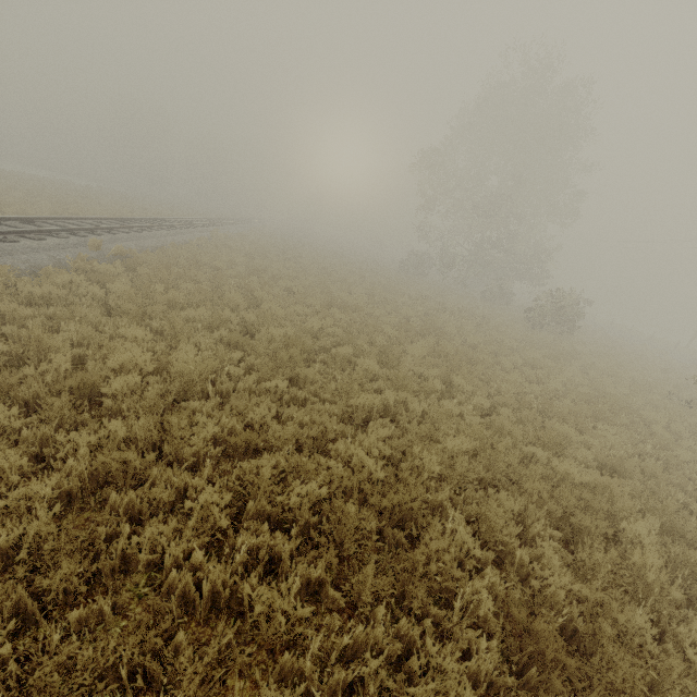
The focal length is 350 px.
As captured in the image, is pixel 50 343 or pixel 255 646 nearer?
pixel 255 646

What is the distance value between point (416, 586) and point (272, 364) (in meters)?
4.50

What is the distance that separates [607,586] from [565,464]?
214 cm

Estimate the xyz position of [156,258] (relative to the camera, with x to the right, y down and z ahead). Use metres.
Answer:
(-7.27, -3.40, 13.19)

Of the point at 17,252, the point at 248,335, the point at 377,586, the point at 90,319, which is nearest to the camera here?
the point at 377,586

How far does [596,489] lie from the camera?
6055 millimetres

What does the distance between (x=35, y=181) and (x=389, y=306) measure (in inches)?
1227

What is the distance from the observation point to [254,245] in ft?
83.1

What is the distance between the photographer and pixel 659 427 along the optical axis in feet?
31.3

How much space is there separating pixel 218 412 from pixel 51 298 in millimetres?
5982

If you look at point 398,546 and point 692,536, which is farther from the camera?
point 692,536

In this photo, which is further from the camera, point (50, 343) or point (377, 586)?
point (50, 343)

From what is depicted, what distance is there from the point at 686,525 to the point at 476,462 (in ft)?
11.2

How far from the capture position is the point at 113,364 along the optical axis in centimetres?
568

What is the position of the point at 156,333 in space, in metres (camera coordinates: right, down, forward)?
(-4.54, -0.35, 8.23)

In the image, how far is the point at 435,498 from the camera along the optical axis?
4852 millimetres

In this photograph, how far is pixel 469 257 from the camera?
107 ft

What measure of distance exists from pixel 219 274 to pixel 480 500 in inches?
456

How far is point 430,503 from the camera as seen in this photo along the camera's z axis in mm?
4855

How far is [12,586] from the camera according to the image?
2.72 m

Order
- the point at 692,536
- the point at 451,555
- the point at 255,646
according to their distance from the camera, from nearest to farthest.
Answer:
the point at 255,646 → the point at 451,555 → the point at 692,536
